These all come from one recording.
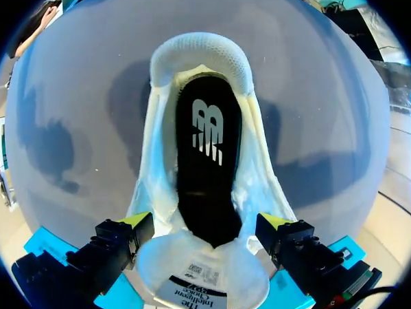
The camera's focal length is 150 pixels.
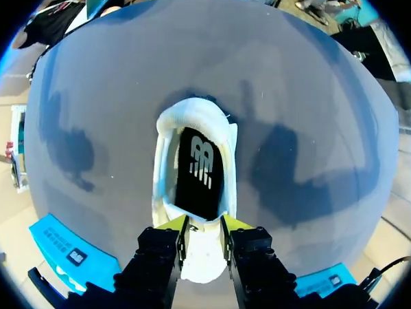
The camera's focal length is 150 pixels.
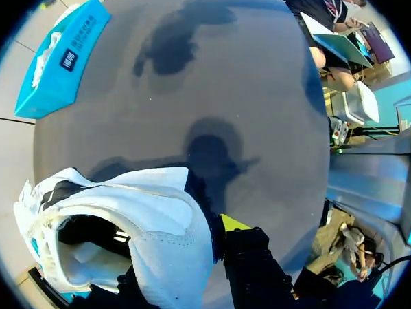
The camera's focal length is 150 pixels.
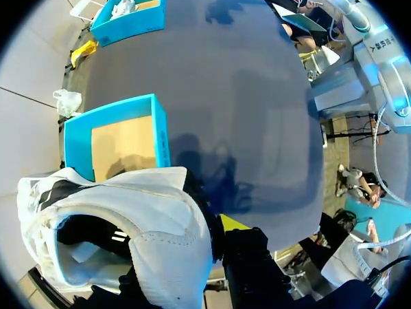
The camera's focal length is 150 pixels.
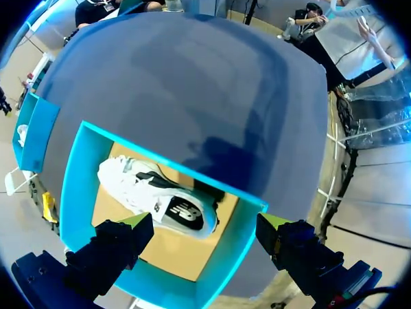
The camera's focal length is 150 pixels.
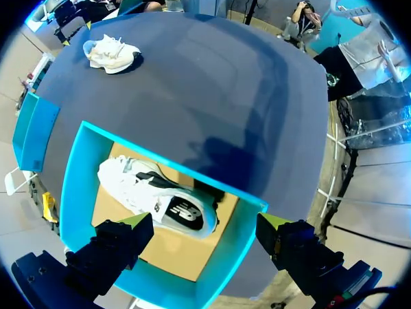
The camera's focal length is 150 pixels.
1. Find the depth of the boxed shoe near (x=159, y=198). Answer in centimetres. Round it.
23 centimeters
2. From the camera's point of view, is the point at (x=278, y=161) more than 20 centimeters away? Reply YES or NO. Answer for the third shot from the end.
YES
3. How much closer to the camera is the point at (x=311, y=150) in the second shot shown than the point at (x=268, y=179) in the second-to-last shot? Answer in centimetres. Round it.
14 centimeters
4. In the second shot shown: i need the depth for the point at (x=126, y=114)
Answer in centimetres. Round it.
21 centimeters
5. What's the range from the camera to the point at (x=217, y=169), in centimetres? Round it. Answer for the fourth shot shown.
45 centimeters
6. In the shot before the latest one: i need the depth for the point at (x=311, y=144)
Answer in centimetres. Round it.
36 centimeters
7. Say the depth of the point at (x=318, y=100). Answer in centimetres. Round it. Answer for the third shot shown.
25 centimeters
